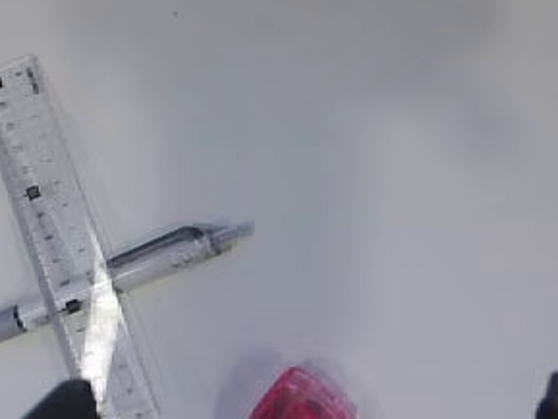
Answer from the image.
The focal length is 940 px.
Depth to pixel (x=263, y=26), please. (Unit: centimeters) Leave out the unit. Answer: 39.0
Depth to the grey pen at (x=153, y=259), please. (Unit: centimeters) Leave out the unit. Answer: 38.1
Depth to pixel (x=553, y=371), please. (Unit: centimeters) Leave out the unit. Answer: 36.8
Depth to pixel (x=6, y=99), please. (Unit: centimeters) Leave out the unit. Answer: 40.0
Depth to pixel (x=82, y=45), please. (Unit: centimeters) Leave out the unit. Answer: 39.8
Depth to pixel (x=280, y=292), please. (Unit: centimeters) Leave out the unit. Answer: 38.3
